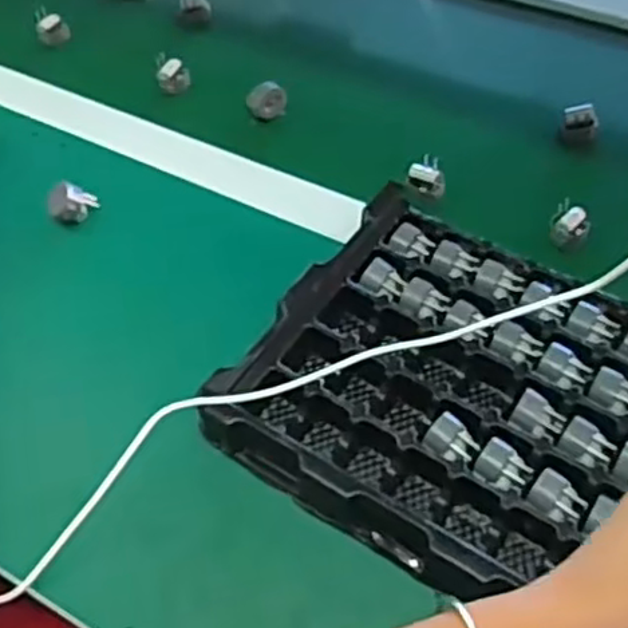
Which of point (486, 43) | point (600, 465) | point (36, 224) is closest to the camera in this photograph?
point (600, 465)

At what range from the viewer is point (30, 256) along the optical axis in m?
0.71

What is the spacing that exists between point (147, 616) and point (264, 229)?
343mm

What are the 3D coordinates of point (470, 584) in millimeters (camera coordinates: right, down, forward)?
(79, 136, 436)

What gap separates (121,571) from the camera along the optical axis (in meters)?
0.48

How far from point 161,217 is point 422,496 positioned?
13.87 inches

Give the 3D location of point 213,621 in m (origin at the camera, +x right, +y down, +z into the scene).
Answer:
(-0.052, 0.162, 0.464)

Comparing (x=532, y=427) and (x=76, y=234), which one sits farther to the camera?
(x=76, y=234)

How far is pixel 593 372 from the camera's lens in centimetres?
50.0

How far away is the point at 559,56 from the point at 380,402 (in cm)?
100.9

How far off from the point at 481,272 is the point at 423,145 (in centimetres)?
14.3

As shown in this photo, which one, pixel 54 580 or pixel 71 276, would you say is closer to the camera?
pixel 54 580

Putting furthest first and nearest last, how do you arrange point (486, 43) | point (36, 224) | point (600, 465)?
point (486, 43), point (36, 224), point (600, 465)

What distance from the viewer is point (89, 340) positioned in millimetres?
726

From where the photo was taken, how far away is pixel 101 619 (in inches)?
18.71

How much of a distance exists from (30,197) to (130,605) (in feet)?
1.20

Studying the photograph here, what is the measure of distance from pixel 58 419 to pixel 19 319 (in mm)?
87

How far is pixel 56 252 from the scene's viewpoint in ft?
2.34

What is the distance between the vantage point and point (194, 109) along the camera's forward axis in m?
0.75

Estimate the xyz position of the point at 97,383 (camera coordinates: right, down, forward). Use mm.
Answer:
(-178, 57, 727)

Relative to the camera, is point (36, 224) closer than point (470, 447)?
No

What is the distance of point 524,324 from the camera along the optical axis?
0.53 m

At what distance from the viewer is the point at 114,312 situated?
0.73 metres
